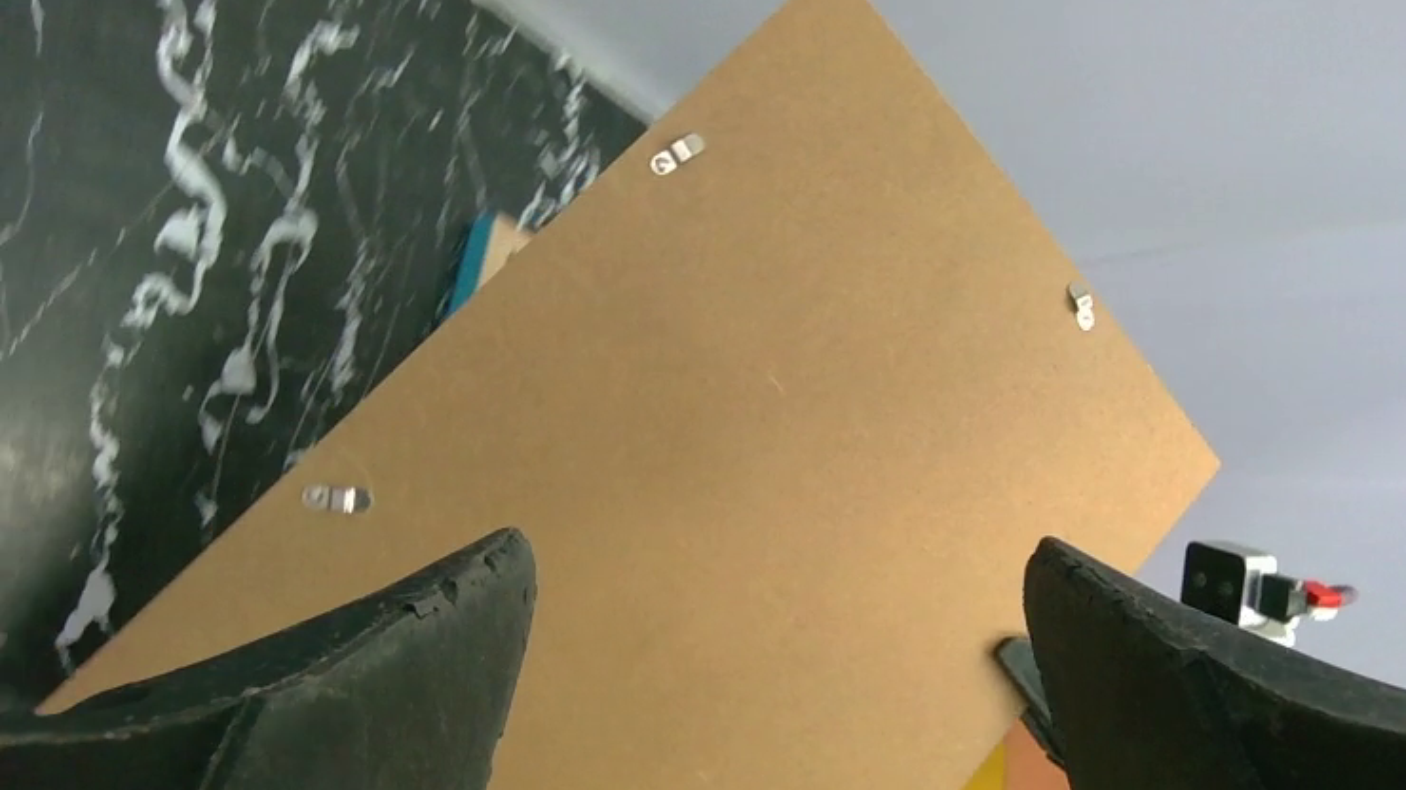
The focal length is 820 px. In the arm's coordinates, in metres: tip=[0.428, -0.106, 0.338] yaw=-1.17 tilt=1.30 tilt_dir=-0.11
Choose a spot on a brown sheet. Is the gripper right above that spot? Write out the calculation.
Brown sheet: pixel (779, 403)
Going straight down, the gripper lands at: (60, 545)
Offset right in the picture: about 0.155 m
Offset up in the picture: about 0.058 m
Picture right, in the arm's axes = (cos(yaw), sin(yaw)) = (cos(-1.17), sin(-1.17)) = (0.390, -0.921)
Picture up, in the arm's axes = (-sin(yaw), cos(yaw)) = (0.921, 0.390)
Move = offset right * picture right + offset up * picture up = 0.155 * (0.390, -0.921) + 0.058 * (0.921, 0.390) = (0.114, -0.120) m
New position = tip + move = (0.428, -0.106) + (0.114, -0.120) = (0.542, -0.226) m
Distance to move = sqrt(0.114^2 + (-0.120)^2) = 0.166 m
Lined up (within 0.02 m)? 0.166 >= 0.02, so no
